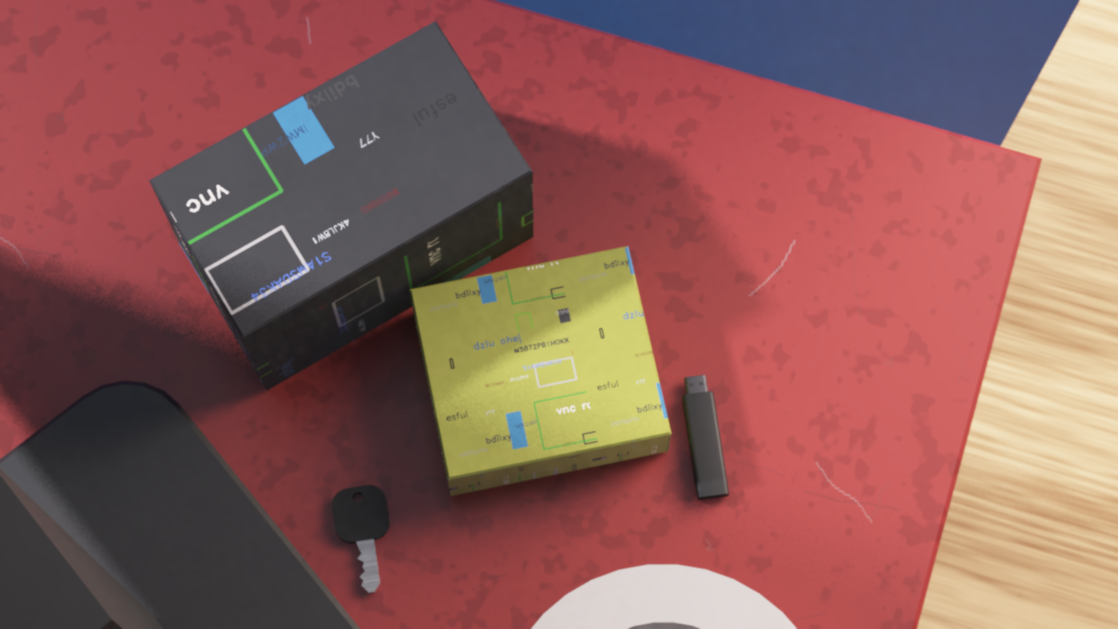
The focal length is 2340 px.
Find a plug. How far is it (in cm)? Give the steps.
Pixel: (704, 439)
Endpoints: (694, 376), (713, 498)
Span in pixels = sqrt((713 - 694)^2 + (498 - 376)^2) = 123 px
True span: about 4.7 cm
Distance from the camera = focal length * true span / span in pixels = 2340 * 4.7 / 123 = 89.4 cm
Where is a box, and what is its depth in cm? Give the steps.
Pixel: (540, 370)
Endpoints: (430, 392), (650, 347)
Span in pixels = sqrt((650 - 430)^2 + (392 - 347)^2) = 225 px
True span: about 8.2 cm
Distance from the camera = focal length * true span / span in pixels = 2340 * 8.2 / 225 = 85.3 cm
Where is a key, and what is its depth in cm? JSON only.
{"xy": [362, 526], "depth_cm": 85.5}
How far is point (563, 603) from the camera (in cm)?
80.3
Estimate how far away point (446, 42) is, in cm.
83.1
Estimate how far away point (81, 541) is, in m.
0.846
